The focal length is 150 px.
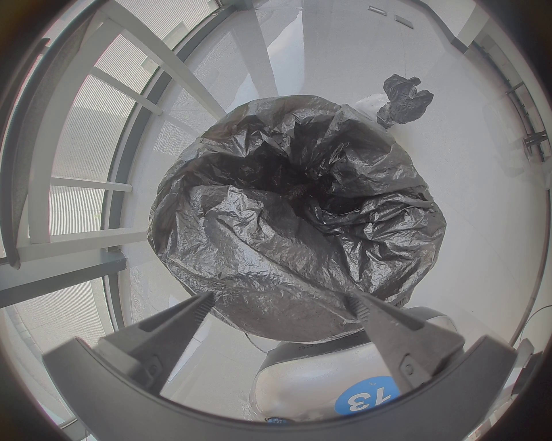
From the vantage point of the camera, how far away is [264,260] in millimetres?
97

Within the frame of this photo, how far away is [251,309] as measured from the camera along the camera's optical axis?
100mm

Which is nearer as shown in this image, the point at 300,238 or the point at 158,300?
the point at 300,238

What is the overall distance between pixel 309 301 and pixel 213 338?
1.816 feet

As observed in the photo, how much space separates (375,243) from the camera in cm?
12.0

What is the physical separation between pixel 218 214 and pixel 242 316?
83mm

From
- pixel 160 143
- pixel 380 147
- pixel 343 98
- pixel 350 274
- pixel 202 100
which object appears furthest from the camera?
pixel 160 143

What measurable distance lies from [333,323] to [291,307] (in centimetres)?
3.6

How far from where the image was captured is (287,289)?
92 millimetres

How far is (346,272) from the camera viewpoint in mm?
121

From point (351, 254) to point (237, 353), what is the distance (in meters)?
0.560

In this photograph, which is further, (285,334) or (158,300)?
(158,300)

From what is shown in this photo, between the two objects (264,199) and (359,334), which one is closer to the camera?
(264,199)

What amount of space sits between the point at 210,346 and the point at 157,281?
323 millimetres

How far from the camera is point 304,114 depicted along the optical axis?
0.113m

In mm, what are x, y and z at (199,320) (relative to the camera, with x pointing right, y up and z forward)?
(-49, -63, 78)

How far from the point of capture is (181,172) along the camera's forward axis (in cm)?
10.9

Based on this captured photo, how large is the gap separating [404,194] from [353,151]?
57 millimetres

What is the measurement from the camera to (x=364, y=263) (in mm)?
120

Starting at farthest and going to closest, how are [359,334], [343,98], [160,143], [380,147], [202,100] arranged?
[160,143]
[343,98]
[202,100]
[359,334]
[380,147]

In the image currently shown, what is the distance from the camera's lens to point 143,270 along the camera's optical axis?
1.519ft

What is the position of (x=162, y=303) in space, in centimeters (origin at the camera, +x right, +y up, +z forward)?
(-45.6, -33.1, 45.7)

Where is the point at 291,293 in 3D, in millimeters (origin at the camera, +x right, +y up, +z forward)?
(10, -47, 92)
